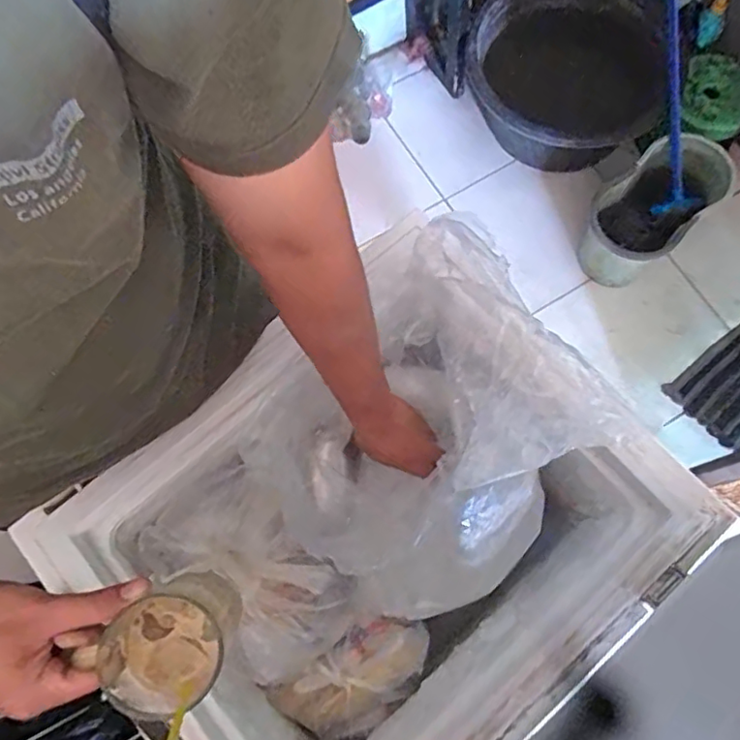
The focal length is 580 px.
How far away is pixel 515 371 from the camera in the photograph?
537 mm

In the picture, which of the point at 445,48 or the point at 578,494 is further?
the point at 445,48

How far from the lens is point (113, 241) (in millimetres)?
314

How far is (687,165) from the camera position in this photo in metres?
1.35

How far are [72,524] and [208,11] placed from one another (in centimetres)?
51.4

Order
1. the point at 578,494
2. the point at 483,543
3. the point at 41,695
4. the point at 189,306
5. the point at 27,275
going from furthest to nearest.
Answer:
the point at 578,494
the point at 483,543
the point at 189,306
the point at 41,695
the point at 27,275

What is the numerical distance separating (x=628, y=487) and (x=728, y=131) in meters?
1.25

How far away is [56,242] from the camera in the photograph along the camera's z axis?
0.899 ft

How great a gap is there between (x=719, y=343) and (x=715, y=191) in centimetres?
36.3

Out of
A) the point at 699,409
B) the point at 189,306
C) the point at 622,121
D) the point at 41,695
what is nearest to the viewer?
the point at 41,695

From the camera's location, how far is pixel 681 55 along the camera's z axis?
1.46 meters

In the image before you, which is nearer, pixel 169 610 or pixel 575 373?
pixel 169 610

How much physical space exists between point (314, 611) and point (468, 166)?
1376 mm

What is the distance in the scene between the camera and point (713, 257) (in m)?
1.45

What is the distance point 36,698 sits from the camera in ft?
1.17

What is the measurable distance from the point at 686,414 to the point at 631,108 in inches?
31.61

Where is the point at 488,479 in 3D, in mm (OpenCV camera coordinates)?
(104, 97, 501)

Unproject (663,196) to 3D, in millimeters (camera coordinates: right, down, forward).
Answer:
(716, -422, 1391)

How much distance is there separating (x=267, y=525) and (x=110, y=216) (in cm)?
35.8

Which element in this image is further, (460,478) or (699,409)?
(699,409)

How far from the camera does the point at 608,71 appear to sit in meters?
1.54

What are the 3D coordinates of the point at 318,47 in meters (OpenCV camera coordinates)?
(-0.026, -0.162, 0.298)

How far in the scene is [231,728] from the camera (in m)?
0.53
